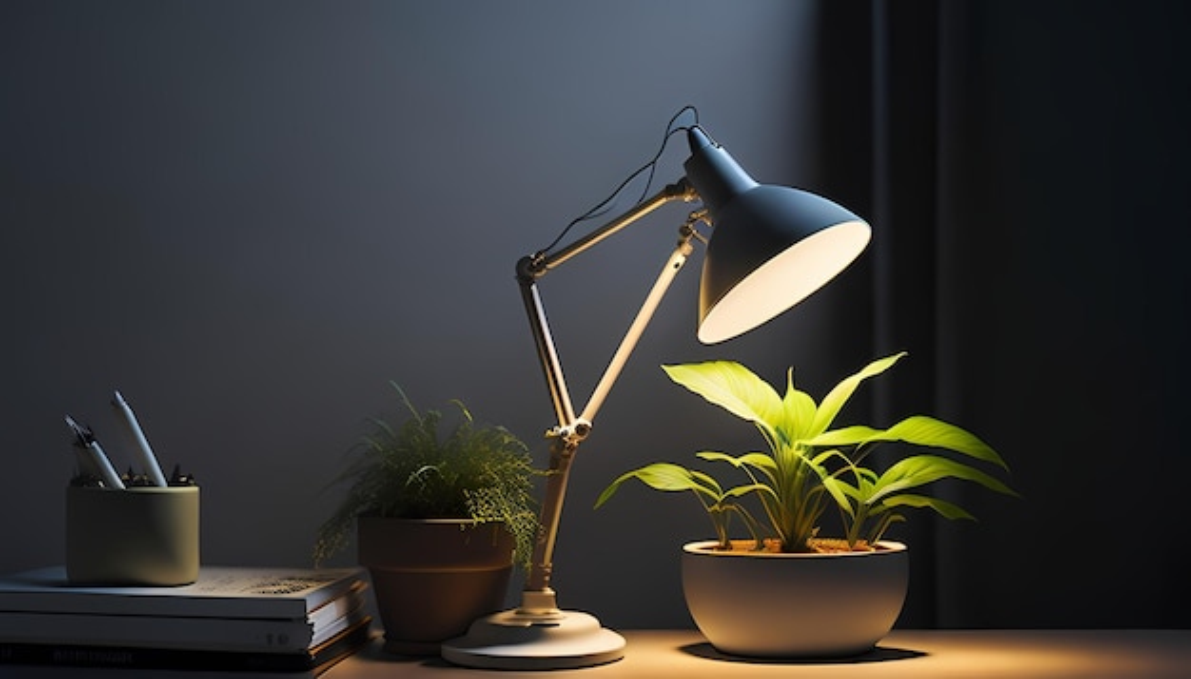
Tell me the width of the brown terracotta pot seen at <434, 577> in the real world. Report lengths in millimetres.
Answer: It measures about 118 millimetres.
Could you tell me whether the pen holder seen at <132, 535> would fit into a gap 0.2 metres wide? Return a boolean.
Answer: True
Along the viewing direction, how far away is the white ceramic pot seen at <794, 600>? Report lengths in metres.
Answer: Approximately 1.687 metres.
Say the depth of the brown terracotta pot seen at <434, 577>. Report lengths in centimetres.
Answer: It's roughly 175.8 centimetres from the lens.
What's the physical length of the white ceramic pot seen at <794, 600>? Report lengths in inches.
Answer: About 6.9 inches.
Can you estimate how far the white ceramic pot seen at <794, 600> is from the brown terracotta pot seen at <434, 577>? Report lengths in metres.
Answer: It's about 0.301 metres.
